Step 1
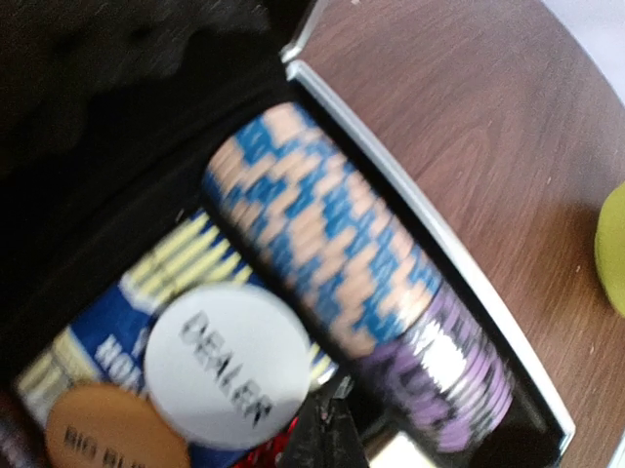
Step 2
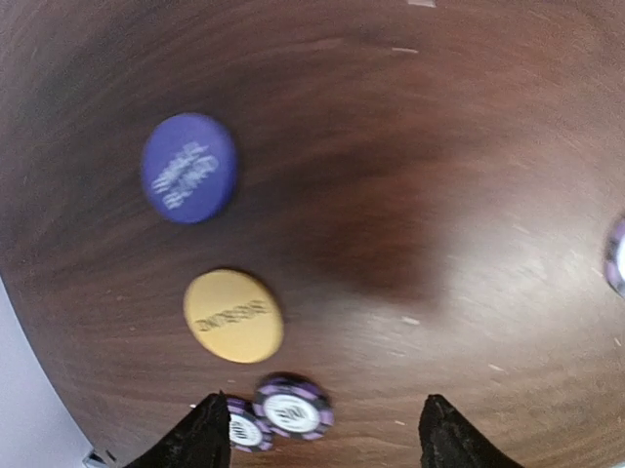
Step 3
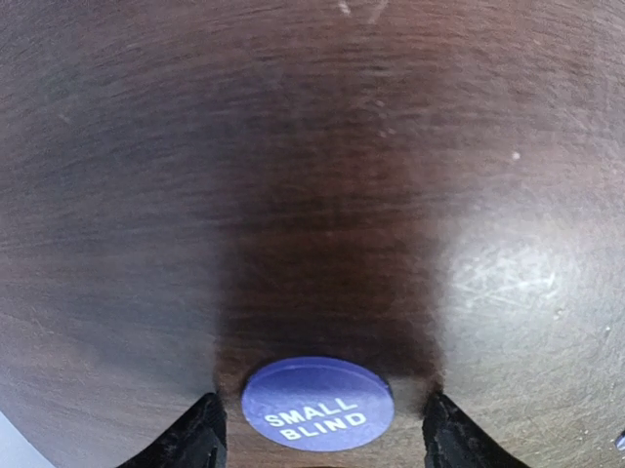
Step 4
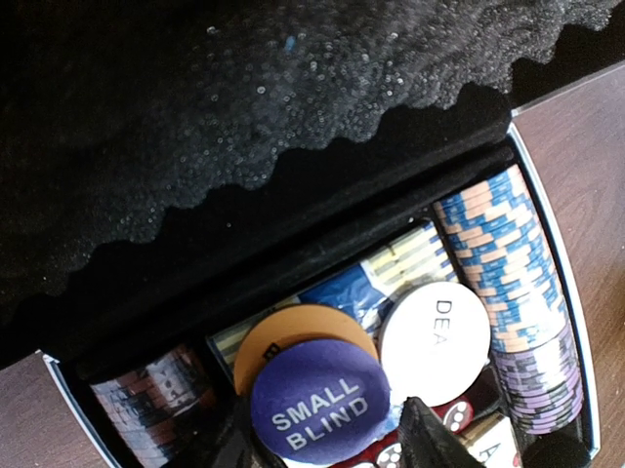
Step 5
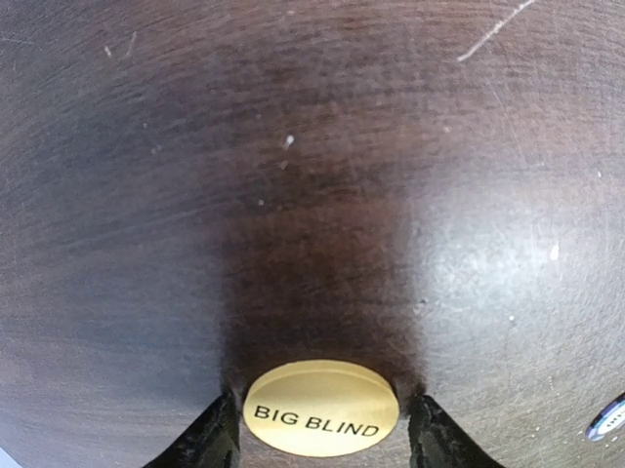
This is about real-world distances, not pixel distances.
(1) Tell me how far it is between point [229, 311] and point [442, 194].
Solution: Around 5.6 centimeters, point to point.
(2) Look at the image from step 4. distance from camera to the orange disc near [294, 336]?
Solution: Depth: 9.9 centimeters.
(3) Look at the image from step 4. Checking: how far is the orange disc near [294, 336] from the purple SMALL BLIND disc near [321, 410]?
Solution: approx 2.5 centimeters
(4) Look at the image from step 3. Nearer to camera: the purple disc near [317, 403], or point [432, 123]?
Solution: Should be point [432, 123].
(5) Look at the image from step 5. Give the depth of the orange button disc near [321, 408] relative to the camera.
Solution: Around 8.5 centimeters.
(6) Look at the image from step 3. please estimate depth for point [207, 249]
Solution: It's about 7.2 centimeters away.
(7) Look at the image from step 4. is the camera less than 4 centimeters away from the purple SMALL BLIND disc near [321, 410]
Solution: Nope.
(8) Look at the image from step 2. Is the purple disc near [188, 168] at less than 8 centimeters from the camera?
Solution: Nope.
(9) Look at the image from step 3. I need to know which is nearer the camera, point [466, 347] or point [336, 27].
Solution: Point [336, 27].
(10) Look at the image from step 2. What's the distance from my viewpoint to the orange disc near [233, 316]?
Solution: It's roughly 14.4 centimeters from the lens.
